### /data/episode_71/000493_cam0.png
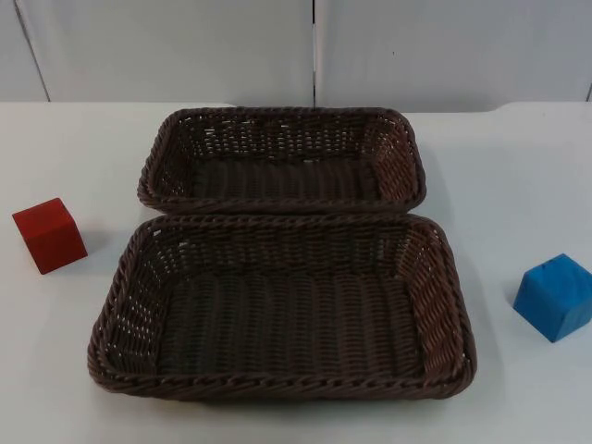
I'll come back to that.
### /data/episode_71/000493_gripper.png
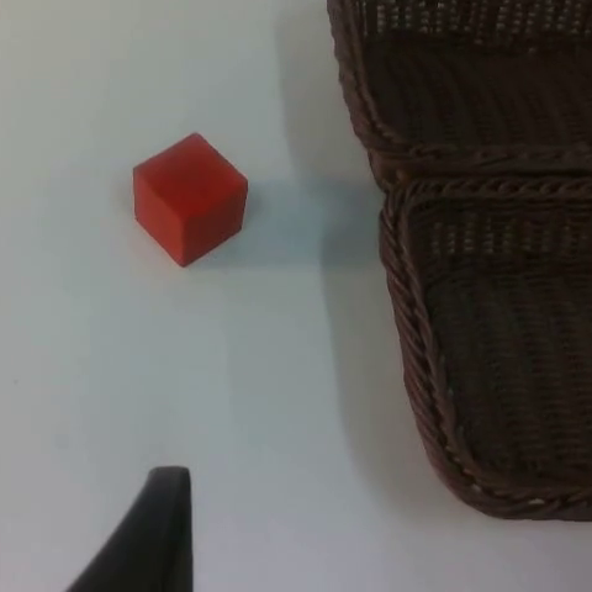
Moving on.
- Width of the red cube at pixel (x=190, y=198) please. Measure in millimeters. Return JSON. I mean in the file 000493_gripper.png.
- {"estimate_mm": 66}
